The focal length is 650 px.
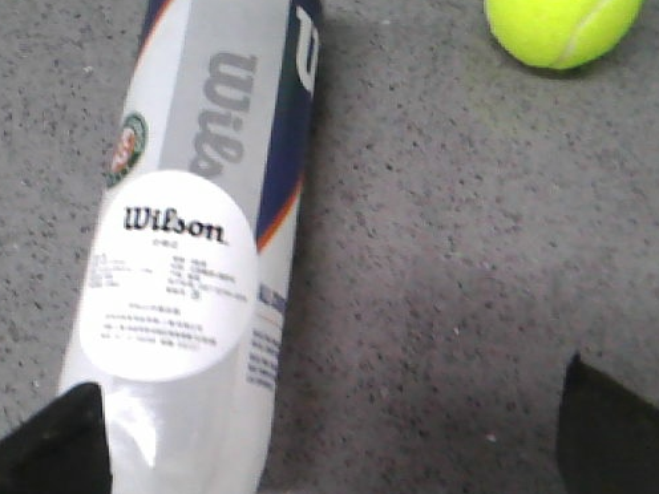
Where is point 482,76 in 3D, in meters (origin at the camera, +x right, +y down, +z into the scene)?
(0.075, -0.084, 0.323)

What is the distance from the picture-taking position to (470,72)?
0.324m

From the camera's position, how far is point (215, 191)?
227 millimetres

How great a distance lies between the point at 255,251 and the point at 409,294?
8.5cm

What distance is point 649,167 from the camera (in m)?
0.305

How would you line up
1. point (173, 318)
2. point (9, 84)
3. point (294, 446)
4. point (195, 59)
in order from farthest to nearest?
point (9, 84)
point (294, 446)
point (195, 59)
point (173, 318)

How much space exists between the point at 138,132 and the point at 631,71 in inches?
9.32

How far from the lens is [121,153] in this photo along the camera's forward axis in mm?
241

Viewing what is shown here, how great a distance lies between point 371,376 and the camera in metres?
0.274

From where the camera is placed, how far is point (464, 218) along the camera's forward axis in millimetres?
297

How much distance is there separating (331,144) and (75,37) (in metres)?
0.145

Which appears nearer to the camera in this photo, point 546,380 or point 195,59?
point 195,59

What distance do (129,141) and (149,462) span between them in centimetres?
11.3

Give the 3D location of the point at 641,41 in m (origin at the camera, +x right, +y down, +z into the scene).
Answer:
(0.154, -0.102, 0.328)

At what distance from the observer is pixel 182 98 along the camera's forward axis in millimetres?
237

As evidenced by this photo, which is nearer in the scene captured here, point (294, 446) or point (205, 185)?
point (205, 185)

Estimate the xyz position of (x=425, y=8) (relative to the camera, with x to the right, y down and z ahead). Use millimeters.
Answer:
(49, -123, 338)

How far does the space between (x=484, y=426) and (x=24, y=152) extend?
244 millimetres

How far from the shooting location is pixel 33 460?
0.088 metres

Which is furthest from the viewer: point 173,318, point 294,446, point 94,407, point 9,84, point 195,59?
point 9,84

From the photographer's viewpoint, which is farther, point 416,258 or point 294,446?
point 416,258

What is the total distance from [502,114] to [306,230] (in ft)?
0.363

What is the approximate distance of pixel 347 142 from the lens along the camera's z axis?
12.27 inches
